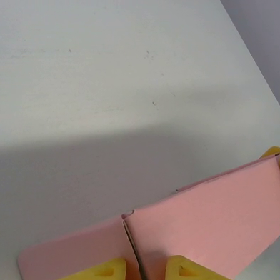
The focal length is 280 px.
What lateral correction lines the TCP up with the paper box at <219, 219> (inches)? 1.1 inches right
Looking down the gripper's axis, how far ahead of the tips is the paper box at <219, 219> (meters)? roughly 0.025 meters
